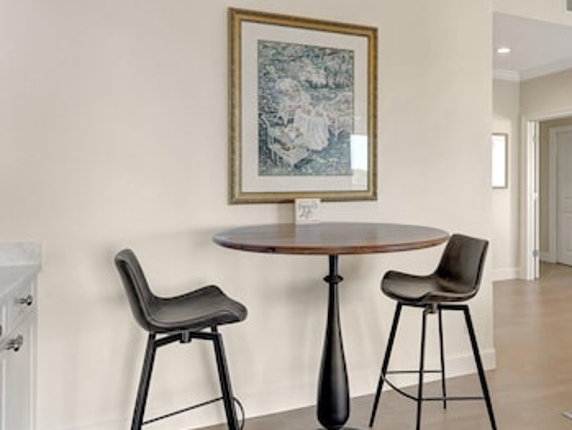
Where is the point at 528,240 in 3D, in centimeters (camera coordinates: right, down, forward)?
(291, 31, 556)

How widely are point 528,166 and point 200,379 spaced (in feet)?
14.9

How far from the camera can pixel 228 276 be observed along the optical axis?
2.60m

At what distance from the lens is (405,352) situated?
2.91 meters

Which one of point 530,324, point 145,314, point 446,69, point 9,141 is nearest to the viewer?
point 145,314

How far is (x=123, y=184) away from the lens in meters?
2.45

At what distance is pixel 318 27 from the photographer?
2624 mm

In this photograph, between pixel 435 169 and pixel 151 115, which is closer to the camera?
pixel 151 115

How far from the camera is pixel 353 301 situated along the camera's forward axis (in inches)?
111

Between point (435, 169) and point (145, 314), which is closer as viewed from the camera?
point (145, 314)

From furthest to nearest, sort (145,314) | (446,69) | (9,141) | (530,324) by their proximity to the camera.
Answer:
(530,324) > (446,69) > (9,141) > (145,314)

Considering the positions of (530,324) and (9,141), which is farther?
(530,324)

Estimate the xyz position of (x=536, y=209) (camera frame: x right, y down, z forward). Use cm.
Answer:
(305, -6, 560)

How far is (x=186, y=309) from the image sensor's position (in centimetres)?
211

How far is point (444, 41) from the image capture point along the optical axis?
2.86 m

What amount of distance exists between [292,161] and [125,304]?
1.03 metres

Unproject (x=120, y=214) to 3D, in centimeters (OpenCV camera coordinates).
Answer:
(-73, -1, 245)

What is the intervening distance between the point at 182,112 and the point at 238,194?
473 mm

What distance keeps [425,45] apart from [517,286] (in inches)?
141

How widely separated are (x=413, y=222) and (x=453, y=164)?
1.46ft

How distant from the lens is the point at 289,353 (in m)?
2.72

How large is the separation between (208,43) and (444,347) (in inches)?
86.5

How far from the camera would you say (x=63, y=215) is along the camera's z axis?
2397 millimetres
